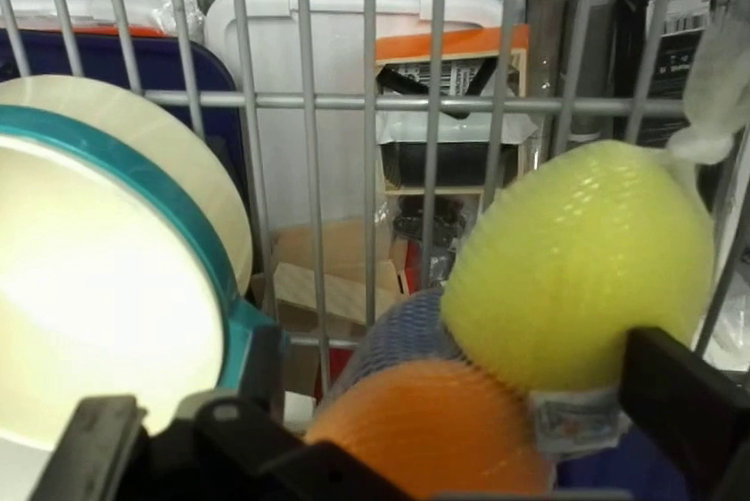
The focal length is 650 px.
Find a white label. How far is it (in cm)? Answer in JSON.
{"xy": [578, 425], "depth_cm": 16.2}
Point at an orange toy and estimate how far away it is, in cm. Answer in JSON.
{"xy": [427, 421], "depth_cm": 15.3}
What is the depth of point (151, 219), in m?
0.185
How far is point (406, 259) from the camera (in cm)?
68.5
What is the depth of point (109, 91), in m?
0.203
